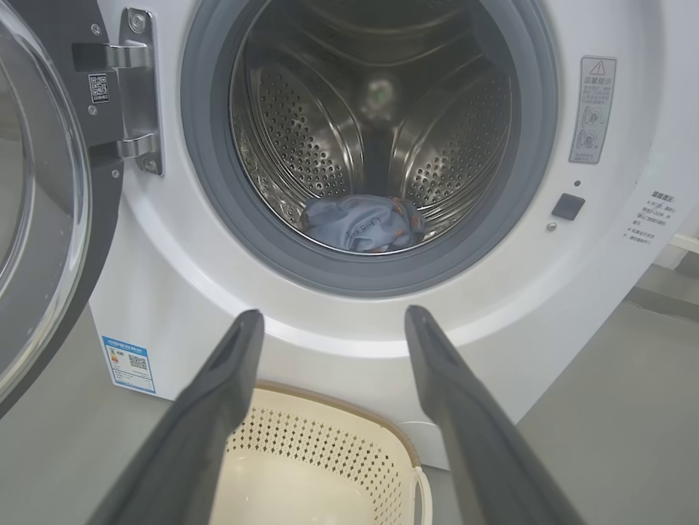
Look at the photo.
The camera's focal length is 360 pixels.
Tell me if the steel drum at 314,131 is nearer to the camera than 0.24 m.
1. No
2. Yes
1
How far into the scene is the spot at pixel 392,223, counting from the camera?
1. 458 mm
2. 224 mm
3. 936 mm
1
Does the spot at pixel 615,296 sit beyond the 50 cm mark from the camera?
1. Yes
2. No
2
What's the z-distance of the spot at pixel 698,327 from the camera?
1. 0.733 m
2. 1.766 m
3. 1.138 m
3
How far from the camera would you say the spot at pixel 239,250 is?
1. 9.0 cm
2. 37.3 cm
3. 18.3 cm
2
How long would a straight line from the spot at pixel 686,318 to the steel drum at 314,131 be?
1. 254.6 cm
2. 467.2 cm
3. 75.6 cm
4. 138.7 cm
4
